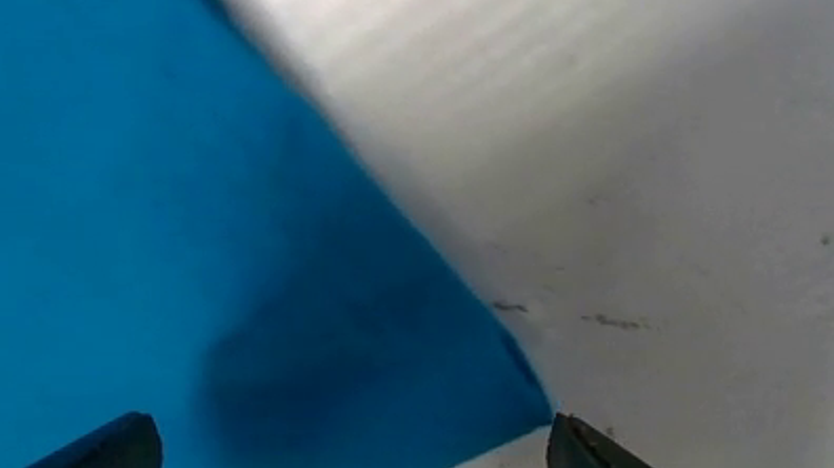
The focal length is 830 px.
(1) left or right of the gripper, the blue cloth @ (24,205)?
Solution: Left.
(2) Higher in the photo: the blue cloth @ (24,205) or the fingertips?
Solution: The blue cloth @ (24,205).
